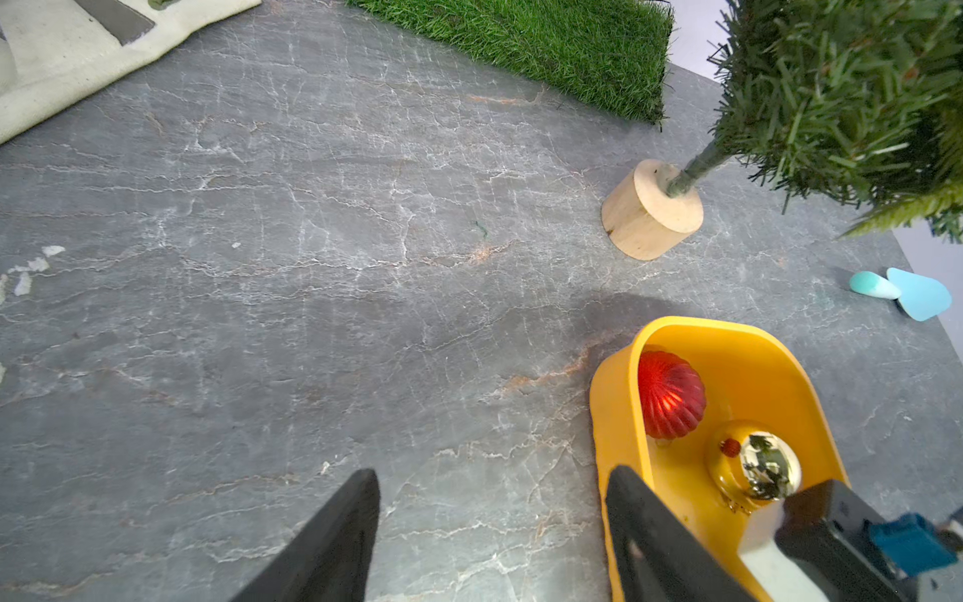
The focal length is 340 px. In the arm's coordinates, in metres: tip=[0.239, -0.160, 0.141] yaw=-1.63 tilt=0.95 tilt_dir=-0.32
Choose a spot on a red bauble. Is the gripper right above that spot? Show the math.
Red bauble: at (670, 383)
Where the gripper would land: (415, 476)
Gap right in the picture ~ 0.158 m
Gap up in the picture ~ 0.051 m
Picture right, in the arm's axes = (cos(yaw), sin(yaw)) = (cos(-1.63), sin(-1.63)) = (-0.059, -0.998)
Picture up, in the arm's axes = (-sin(yaw), cos(yaw)) = (0.998, -0.059)
Move = gap right * picture right + gap up * picture up = 0.158 * (-0.059, -0.998) + 0.051 * (0.998, -0.059) = (0.042, -0.161) m
New position = tip + move = (0.239, -0.160) + (0.042, -0.161) = (0.281, -0.321) m
Length of the move = sqrt(0.042**2 + (-0.161)**2) = 0.166 m
Lined up (within 0.02 m)? 0.166 >= 0.02, so no
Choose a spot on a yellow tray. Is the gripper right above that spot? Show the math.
Yellow tray: at (757, 383)
Where the gripper would land: (415, 476)
Gap right in the picture ~ 0.258 m
Gap up in the picture ~ 0.058 m
Picture right, in the arm's axes = (cos(yaw), sin(yaw)) = (cos(-1.63), sin(-1.63)) = (-0.059, -0.998)
Picture up, in the arm's axes = (-sin(yaw), cos(yaw)) = (0.998, -0.059)
Move = gap right * picture right + gap up * picture up = 0.258 * (-0.059, -0.998) + 0.058 * (0.998, -0.059) = (0.043, -0.261) m
New position = tip + move = (0.239, -0.160) + (0.043, -0.261) = (0.282, -0.421) m
Length of the move = sqrt(0.043**2 + (-0.261)**2) = 0.265 m
Lined up (within 0.02 m)? 0.265 >= 0.02, so no
